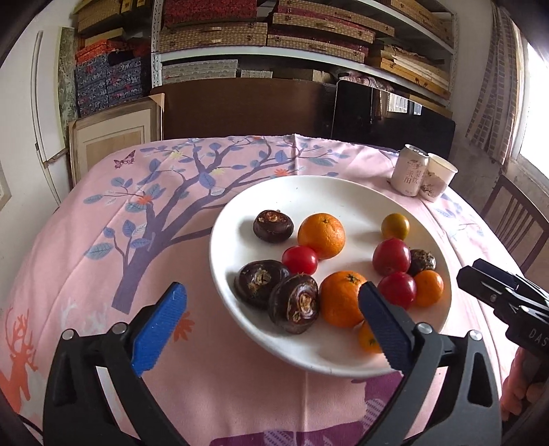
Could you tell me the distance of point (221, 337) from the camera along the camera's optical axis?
14.7 cm

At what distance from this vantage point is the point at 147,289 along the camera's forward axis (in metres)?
0.170

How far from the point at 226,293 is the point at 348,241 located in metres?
0.158

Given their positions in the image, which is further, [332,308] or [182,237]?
[182,237]

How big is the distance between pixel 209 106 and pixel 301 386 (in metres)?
1.099

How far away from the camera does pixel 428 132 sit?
965 mm

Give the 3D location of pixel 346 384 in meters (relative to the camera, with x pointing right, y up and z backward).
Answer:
(0.058, -0.122, -0.121)

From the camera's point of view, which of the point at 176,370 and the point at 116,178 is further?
the point at 116,178

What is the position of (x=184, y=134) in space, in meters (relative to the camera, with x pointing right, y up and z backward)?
(-0.446, 0.468, -0.942)

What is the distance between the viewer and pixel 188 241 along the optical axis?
0.721 ft

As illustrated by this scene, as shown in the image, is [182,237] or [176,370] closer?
[176,370]

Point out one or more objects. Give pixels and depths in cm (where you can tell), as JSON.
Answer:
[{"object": "wooden chair", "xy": [514, 219]}, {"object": "orange", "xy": [339, 298], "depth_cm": 13.7}, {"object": "dark brown fruit", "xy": [294, 303], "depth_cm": 13.1}, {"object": "white oval plate", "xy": [329, 192], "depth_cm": 28.7}]

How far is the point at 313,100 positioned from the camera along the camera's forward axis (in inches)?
36.67

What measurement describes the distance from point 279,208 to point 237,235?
0.073 metres

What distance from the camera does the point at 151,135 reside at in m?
0.851

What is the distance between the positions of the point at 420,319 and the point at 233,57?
3.957 ft

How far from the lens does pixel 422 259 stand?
7.08 inches

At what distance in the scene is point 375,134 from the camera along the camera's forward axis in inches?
38.48
